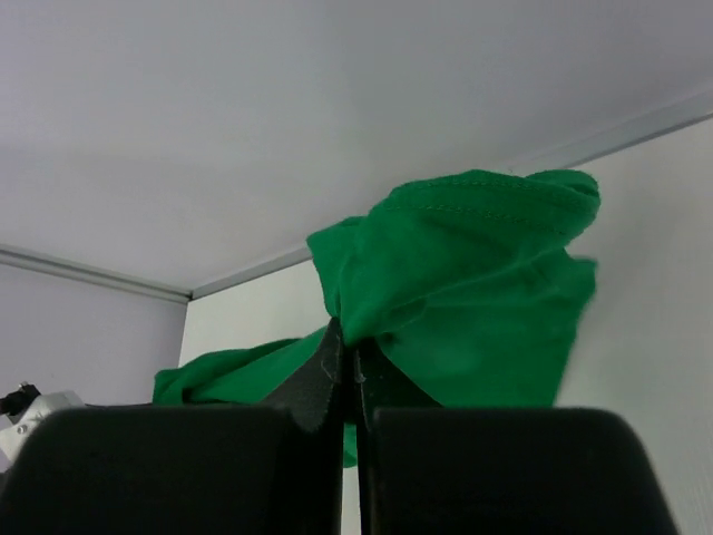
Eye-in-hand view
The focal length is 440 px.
> Which of pixel 418,239 and the grey wall at 224,112 is the camera farther from?
the grey wall at 224,112
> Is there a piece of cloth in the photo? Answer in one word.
Yes
> I need to know: is pixel 270,125 over 800 mm from the camera? True or false?
false
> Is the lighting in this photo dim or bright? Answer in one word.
Dim
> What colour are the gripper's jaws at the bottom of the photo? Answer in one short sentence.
The gripper's jaws are black.
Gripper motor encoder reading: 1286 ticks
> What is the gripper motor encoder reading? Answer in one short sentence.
The gripper motor encoder reads 1286 ticks.
